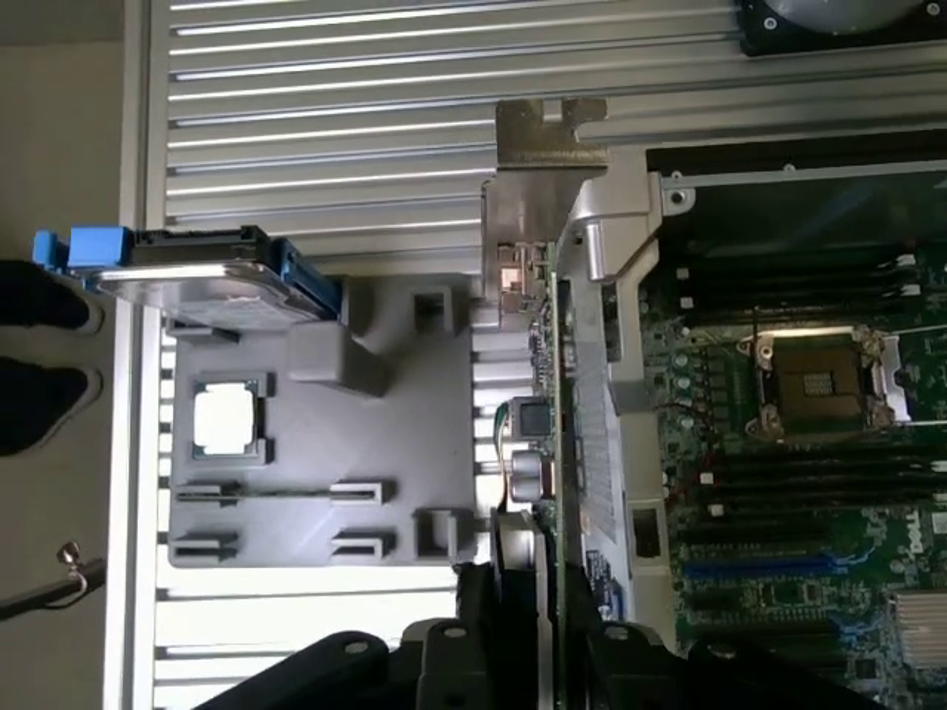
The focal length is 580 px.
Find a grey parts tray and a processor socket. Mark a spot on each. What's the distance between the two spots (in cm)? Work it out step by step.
Grey parts tray: at (346, 469), depth ≈ 41.5 cm
Processor socket: at (826, 385), depth ≈ 38.9 cm
Gap in the image plane ≈ 33.4 cm
Depth gap = 41.5 − 38.9 = 2.6 cm
Total distance = √(gap in the image plane² + depth gap²) = √(33.4² + 2.6²) = 33.5 cm
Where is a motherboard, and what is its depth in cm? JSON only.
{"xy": [796, 366], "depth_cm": 39.1}
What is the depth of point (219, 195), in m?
0.46
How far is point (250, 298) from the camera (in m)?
0.33
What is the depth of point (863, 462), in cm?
37.9
